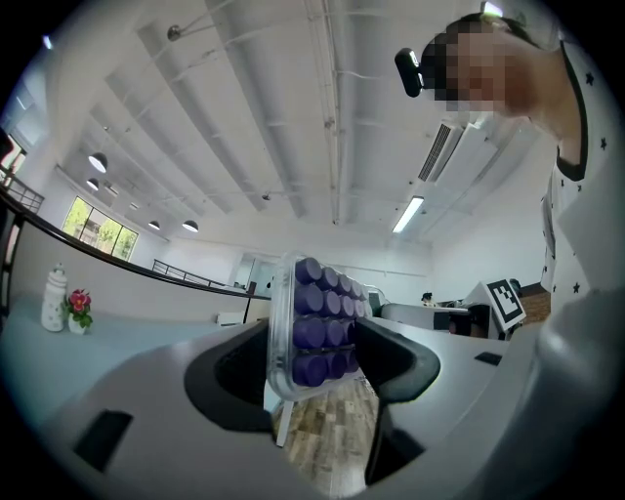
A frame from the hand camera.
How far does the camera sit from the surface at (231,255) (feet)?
14.7 feet
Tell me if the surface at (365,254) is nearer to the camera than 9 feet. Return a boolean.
False
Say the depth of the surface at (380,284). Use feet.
11.8 feet
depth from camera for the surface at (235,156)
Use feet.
9.4 feet
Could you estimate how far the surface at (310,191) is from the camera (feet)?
11.6 feet
